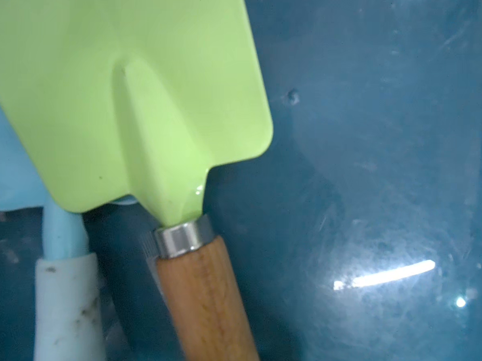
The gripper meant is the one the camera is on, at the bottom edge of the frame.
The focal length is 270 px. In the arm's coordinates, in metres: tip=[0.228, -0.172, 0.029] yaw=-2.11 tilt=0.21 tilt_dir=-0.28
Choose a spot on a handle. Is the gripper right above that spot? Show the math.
Handle: at (200, 288)
Going straight down, the gripper lands at: (252, 358)
Offset right in the picture ~ -0.013 m
Offset up in the picture ~ 0.034 m
Picture right, in the arm's axes = (cos(yaw), sin(yaw)) = (cos(-2.11), sin(-2.11)) = (-0.513, -0.858)
Picture up, in the arm's axes = (-sin(yaw), cos(yaw)) = (0.858, -0.513)
Move = offset right * picture right + offset up * picture up = -0.013 * (-0.513, -0.858) + 0.034 * (0.858, -0.513) = (0.036, -0.006) m
Goal = tip + move = (0.228, -0.172) + (0.036, -0.006) = (0.264, -0.178) m
Length of the move = sqrt(0.036**2 + (-0.006)**2) = 0.036 m
Lined up (within 0.02 m)? 0.036 >= 0.02, so no
